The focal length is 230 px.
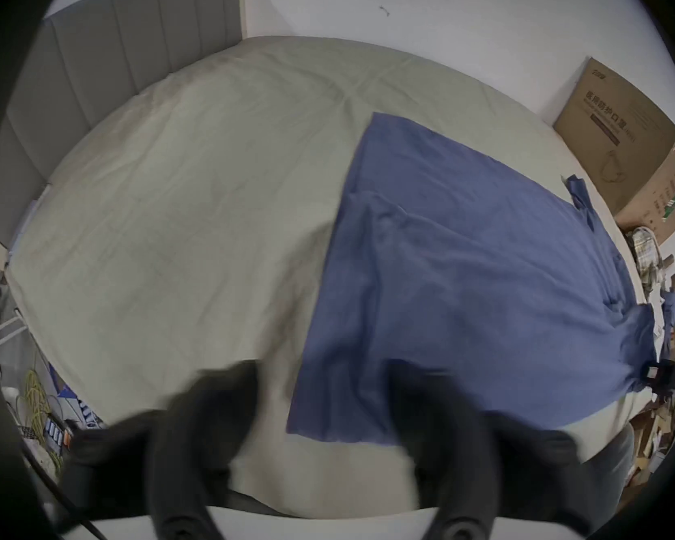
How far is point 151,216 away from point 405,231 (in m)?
0.226

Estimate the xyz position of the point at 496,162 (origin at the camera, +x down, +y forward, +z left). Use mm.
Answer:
(-157, 267, -241)

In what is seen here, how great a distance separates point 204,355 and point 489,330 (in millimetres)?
210

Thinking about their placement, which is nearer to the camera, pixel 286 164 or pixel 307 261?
pixel 307 261

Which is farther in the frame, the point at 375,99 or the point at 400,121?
the point at 375,99

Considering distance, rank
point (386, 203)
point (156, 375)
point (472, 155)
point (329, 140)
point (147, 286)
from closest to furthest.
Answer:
point (156, 375) < point (147, 286) < point (386, 203) < point (329, 140) < point (472, 155)

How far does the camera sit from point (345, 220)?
0.180 m

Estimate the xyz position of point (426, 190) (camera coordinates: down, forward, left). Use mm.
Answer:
(-79, 211, -90)

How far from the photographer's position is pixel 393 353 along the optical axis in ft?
0.480

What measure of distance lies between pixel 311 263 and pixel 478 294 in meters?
0.138

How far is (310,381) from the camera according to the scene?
126mm

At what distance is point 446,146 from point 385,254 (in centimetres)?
20.8

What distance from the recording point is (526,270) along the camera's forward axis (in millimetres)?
189

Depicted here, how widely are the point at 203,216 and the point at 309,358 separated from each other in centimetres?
14.0

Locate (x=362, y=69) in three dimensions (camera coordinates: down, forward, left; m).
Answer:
(-0.440, 0.378, -0.062)

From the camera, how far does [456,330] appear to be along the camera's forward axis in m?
0.155

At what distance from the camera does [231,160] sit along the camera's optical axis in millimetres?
199

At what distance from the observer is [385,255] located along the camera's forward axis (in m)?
0.168

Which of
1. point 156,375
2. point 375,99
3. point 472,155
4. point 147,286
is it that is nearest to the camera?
point 156,375

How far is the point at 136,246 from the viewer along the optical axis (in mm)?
146

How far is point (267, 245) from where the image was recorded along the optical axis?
16.2cm

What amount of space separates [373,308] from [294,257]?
6.6 centimetres

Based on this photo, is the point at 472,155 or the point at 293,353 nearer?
the point at 293,353
